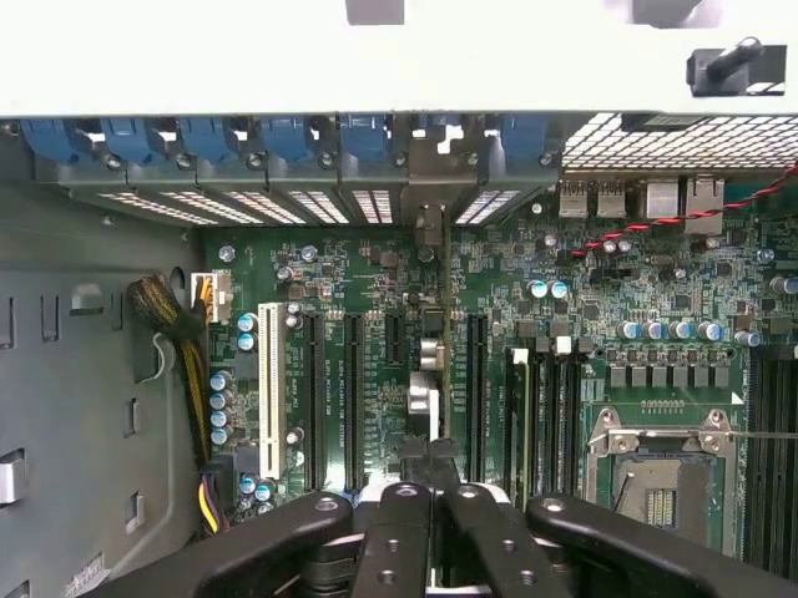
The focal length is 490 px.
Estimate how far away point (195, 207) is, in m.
0.181
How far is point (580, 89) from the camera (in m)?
0.096
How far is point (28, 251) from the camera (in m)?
0.139
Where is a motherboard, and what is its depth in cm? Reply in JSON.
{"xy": [591, 374], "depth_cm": 24.8}
